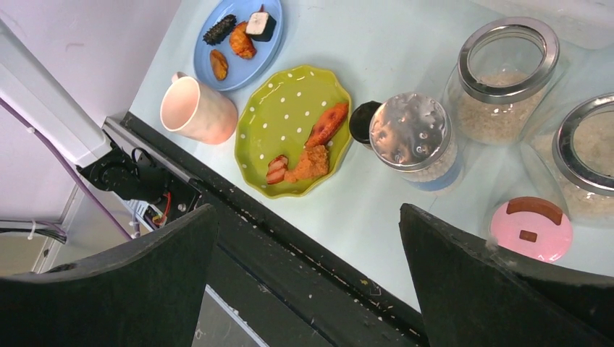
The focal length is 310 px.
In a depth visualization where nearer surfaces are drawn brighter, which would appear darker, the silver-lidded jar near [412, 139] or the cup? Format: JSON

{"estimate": "the cup"}

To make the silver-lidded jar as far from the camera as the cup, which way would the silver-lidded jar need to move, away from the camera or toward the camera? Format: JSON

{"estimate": "away from the camera"}

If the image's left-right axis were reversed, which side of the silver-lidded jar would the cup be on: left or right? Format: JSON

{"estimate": "right"}

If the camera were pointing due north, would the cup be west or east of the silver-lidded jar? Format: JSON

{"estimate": "west"}

